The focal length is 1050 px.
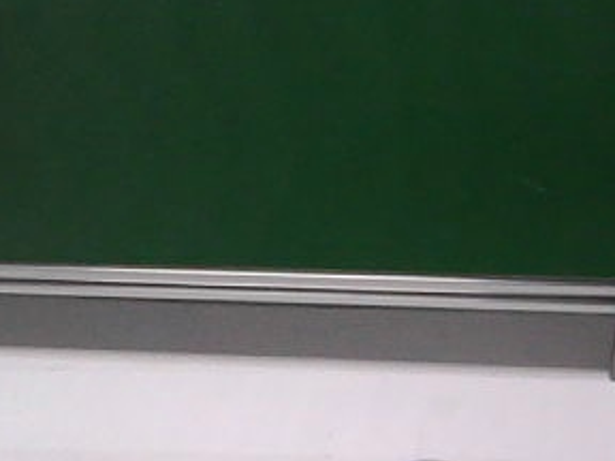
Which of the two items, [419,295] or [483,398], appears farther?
[483,398]

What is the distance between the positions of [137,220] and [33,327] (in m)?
0.093

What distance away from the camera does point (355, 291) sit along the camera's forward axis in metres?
0.314

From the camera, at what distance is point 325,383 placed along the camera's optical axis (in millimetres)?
369

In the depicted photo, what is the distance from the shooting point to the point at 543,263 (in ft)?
0.986

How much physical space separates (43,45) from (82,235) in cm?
7.7

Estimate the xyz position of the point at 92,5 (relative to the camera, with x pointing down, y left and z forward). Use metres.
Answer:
(-0.078, 0.074, 0.374)

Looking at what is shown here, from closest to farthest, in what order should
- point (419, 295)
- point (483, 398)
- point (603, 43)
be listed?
1. point (419, 295)
2. point (603, 43)
3. point (483, 398)

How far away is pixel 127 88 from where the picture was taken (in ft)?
1.164

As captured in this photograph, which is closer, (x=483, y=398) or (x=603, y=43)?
(x=603, y=43)

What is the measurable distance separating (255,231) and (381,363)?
79mm

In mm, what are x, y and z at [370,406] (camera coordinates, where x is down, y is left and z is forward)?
(61, -22, 363)

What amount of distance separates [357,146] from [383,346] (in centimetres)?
8.1

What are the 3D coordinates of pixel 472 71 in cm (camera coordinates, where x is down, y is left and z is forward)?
(-5.1, -5.3, 33.6)

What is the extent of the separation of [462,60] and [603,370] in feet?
0.381

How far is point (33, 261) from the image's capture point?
32.9 cm

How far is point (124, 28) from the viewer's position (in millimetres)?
367

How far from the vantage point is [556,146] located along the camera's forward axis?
318 mm

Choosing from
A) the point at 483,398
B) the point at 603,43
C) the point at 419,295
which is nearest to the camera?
the point at 419,295

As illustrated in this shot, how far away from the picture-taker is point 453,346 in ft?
1.206

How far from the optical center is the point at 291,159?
1.088ft

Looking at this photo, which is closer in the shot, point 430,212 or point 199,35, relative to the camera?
point 430,212

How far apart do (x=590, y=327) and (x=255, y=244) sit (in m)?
0.124
